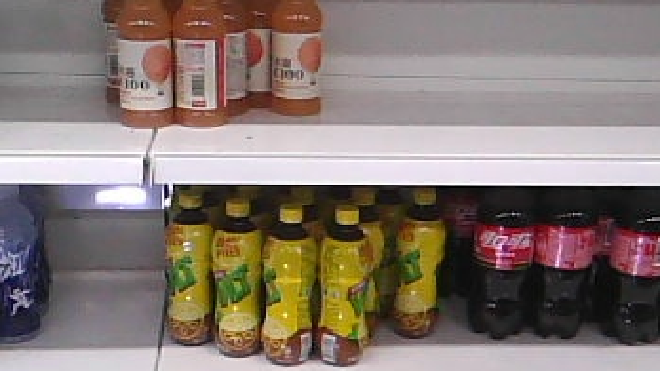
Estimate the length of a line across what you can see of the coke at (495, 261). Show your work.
True size: about 6.8 cm
Endpoints: (476, 260), (529, 265)
Size in the image = sqrt((529 - 476)^2 + (265 - 260)^2) = 53 px
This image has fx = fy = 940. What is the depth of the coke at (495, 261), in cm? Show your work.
Depth = focal length * true size / size in the image = 940 * 6.8 / 53 = 120.6 cm
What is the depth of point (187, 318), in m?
1.22
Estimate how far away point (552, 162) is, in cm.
104.1
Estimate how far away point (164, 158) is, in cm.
101.2
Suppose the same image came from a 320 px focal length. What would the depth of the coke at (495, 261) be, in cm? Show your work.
Depth = focal length * true size / size in the image = 320 * 6.8 / 53 = 41.1 cm
